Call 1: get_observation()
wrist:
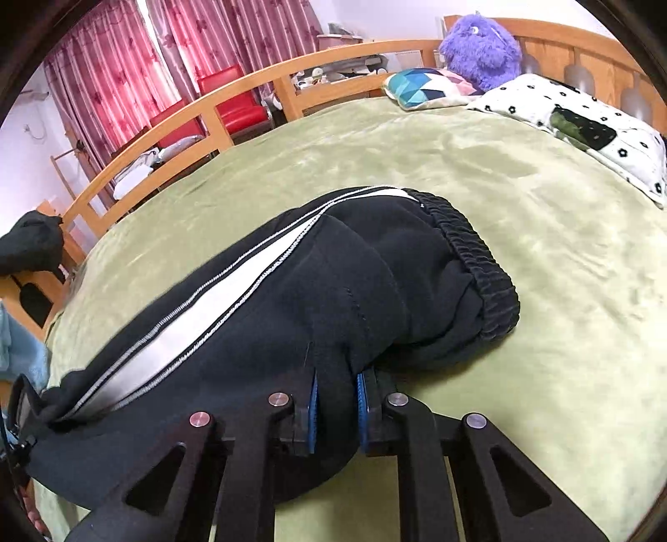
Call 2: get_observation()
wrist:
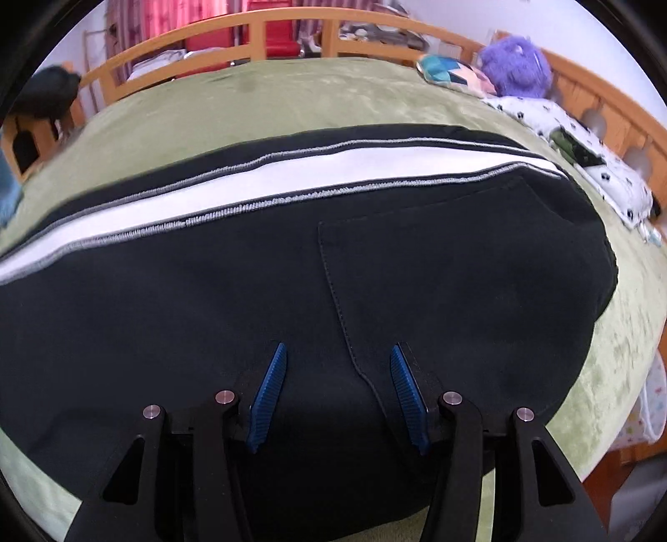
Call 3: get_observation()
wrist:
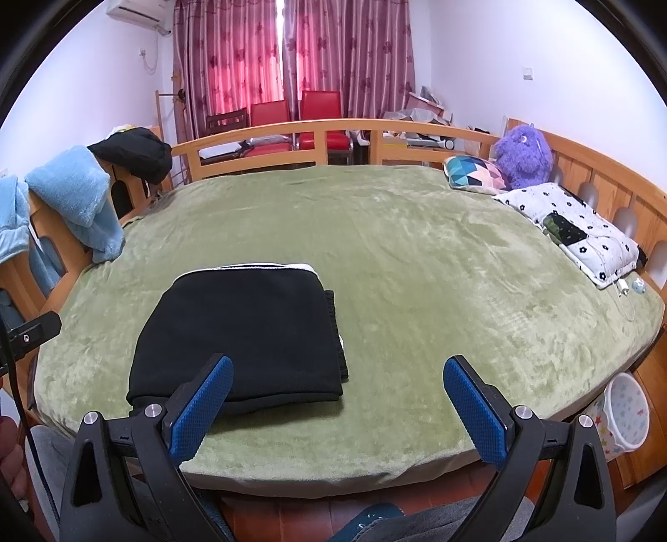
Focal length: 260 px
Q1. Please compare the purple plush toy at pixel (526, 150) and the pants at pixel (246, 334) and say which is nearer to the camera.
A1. The pants.

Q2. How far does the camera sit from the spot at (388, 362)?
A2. Around 0.360 m.

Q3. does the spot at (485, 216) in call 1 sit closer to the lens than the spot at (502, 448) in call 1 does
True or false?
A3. False.

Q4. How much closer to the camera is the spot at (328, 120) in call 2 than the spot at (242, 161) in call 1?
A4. 0.335 m.

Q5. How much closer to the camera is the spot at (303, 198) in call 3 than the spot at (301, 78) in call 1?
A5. 0.418 m.

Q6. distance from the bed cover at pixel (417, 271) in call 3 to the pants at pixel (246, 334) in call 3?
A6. Around 0.364 m.

